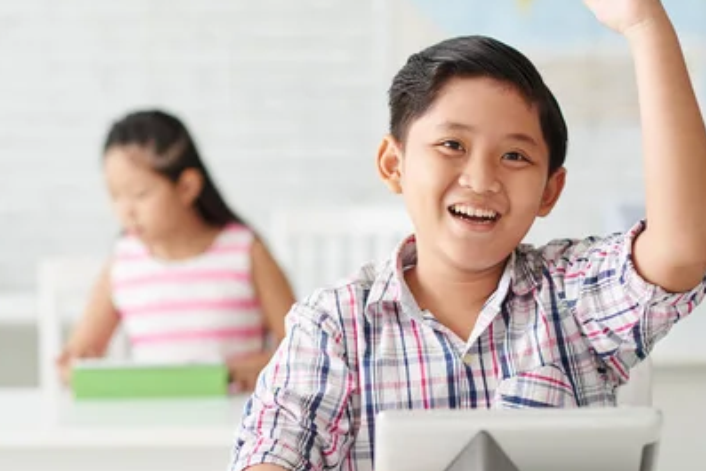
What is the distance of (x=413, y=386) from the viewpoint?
1.28m

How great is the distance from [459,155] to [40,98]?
2998 mm

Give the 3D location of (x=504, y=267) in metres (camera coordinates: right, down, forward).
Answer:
(0.15, 0.03, 1.35)

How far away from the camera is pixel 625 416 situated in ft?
3.27

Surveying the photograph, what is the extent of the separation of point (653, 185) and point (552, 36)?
2986 millimetres

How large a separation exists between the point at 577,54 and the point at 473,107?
2.87 metres

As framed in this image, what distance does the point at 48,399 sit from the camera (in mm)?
2094

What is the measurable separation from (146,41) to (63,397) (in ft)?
6.97

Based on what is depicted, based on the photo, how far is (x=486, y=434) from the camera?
3.24 feet

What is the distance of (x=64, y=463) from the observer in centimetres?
200

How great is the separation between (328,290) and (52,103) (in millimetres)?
2916

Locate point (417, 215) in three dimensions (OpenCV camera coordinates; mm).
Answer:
(59, -18, 1293)

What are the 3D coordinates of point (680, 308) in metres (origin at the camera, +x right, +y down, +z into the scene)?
(0.29, 0.06, 1.23)

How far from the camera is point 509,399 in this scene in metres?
1.28

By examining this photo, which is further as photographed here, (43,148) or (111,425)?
(43,148)

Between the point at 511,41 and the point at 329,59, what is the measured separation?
534mm

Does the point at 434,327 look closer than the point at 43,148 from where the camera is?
Yes

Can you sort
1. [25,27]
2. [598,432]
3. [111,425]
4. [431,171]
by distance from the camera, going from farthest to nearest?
[25,27] > [111,425] > [431,171] > [598,432]

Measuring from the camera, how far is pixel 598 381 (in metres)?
1.33

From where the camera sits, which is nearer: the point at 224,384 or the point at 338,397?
the point at 338,397

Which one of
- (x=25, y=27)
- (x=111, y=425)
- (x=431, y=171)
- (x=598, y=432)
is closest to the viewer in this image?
(x=598, y=432)

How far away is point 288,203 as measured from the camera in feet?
13.5

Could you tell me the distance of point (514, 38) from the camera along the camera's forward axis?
4.09 m
